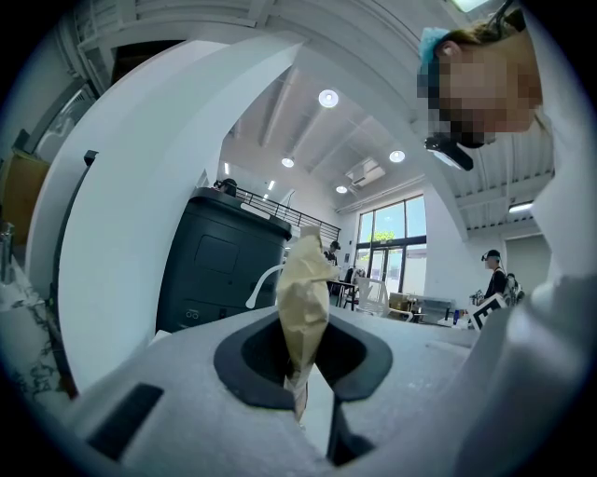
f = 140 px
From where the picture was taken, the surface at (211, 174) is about 227.8 cm away.
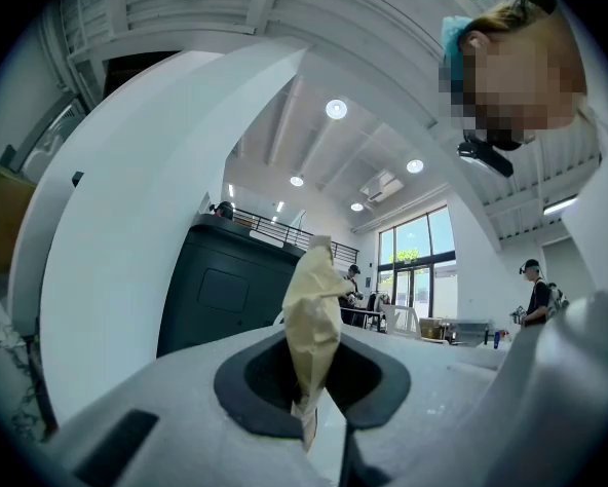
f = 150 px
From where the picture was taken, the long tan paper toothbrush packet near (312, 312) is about 7.5 cm away.
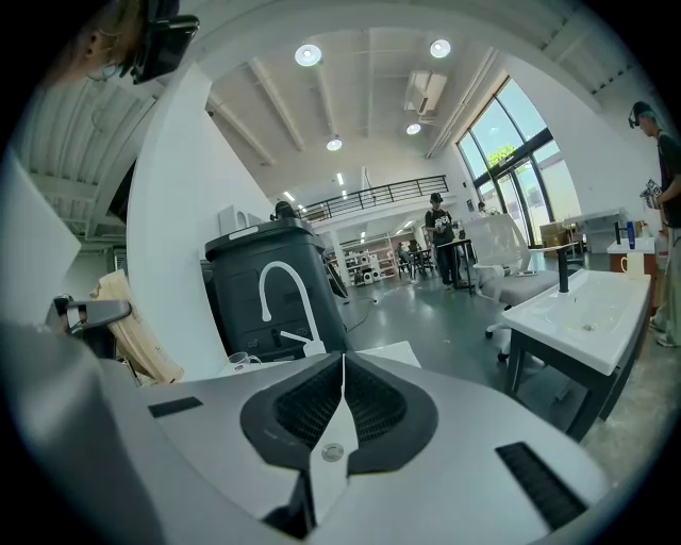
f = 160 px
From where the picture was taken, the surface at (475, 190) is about 409.9 cm away.
